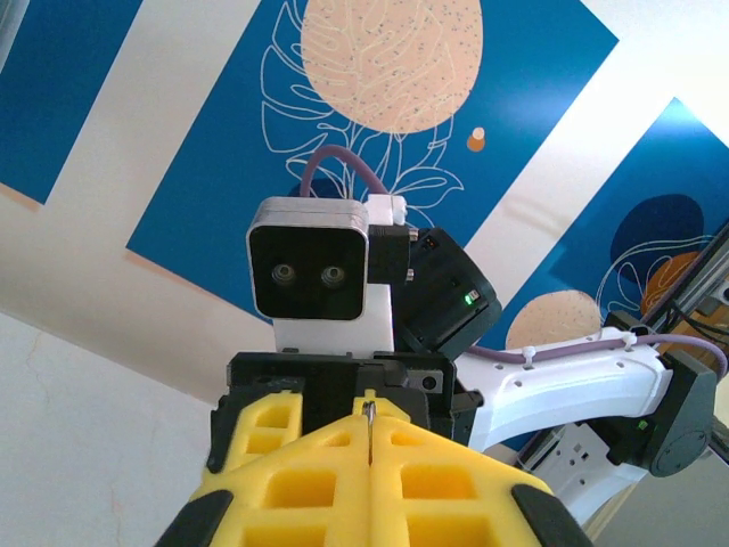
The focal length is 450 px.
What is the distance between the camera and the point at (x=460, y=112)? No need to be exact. It's 62 centimetres away.
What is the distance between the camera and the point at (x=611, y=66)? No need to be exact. It's 62 centimetres away.
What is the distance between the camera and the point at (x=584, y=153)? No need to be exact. It's 66 centimetres away.
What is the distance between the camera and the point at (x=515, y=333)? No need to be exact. It's 76 centimetres away.
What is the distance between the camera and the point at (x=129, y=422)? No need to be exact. It's 54 centimetres away.
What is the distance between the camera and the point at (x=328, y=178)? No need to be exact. It's 63 centimetres away.
